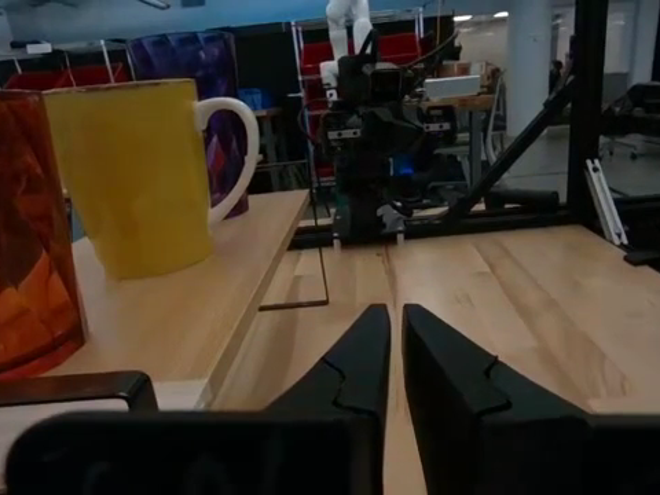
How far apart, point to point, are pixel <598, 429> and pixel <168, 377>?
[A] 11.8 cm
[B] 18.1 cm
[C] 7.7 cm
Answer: B
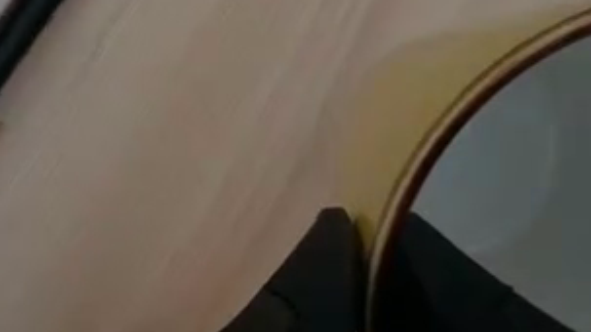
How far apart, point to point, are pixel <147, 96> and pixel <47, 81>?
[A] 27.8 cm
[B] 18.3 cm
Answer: B
